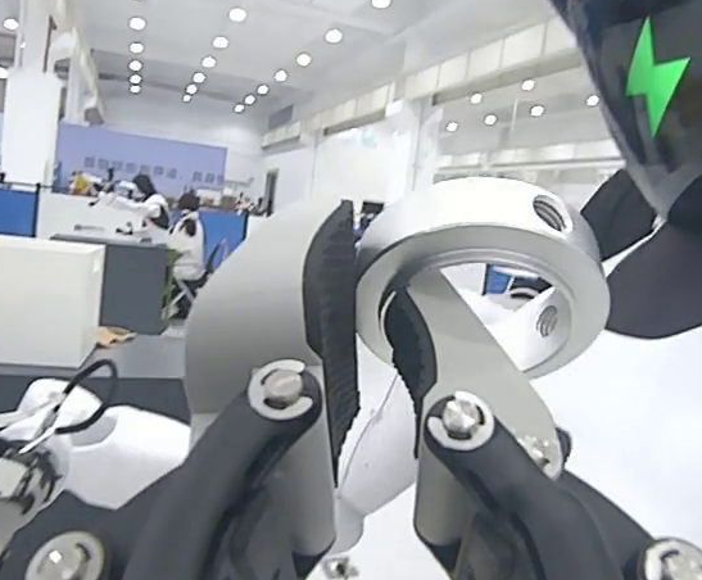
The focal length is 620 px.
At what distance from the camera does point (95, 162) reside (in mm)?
6832

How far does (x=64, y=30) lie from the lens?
709.0 centimetres

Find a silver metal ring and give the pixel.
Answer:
[522, 244]

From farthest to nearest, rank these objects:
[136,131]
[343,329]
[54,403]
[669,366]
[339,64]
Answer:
[339,64] → [136,131] → [54,403] → [669,366] → [343,329]

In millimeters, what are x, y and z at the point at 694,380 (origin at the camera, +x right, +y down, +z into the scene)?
(162, 43, 282)

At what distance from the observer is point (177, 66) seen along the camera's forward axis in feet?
24.334

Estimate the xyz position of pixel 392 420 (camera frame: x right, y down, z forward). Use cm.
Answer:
(4.2, 13.0, 62.2)

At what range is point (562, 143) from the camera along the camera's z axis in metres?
7.227

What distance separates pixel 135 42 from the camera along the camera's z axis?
7.322 m

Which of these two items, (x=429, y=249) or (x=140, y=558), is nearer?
(x=140, y=558)

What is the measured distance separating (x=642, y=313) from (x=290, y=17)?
8121mm

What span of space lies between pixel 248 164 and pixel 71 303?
6.410 m

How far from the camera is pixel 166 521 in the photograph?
0.076 meters

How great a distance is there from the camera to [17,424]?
583mm

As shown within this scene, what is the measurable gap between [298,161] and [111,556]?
7419 mm

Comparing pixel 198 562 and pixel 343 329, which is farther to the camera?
pixel 343 329

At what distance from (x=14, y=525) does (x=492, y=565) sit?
533 mm

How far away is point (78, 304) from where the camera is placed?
125.7 centimetres
